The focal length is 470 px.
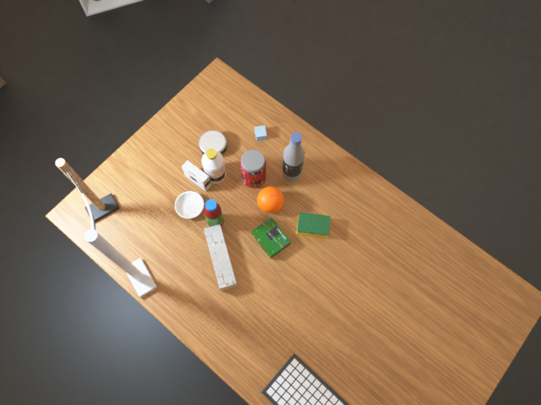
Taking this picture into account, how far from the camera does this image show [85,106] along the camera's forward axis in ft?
7.457

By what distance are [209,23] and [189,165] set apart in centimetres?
135.5

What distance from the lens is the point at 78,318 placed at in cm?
191.6

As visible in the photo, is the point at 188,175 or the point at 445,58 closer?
the point at 188,175

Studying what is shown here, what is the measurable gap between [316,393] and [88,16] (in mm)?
2205

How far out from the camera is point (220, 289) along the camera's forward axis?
1.298 metres

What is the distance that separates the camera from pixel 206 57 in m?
2.385

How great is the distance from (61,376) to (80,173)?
87.0cm

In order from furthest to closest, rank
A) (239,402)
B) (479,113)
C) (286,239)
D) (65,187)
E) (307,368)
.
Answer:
(479,113)
(65,187)
(239,402)
(286,239)
(307,368)

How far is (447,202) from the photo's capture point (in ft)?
6.952

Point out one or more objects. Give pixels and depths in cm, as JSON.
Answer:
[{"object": "bottle", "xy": [214, 213], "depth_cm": 128.6}, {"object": "can", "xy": [213, 142], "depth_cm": 145.2}, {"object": "block", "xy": [260, 133], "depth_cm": 147.3}]

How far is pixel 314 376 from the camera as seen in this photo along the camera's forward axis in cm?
123.4

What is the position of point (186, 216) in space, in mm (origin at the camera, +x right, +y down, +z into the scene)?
(-248, 41, 1389)

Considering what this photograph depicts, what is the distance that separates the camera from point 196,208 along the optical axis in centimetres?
140.7

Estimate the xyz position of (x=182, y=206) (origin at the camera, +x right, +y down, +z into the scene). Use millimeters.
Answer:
(-263, 13, 1407)

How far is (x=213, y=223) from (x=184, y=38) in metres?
1.437

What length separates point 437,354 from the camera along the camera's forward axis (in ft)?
4.169

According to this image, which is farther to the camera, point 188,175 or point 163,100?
point 163,100
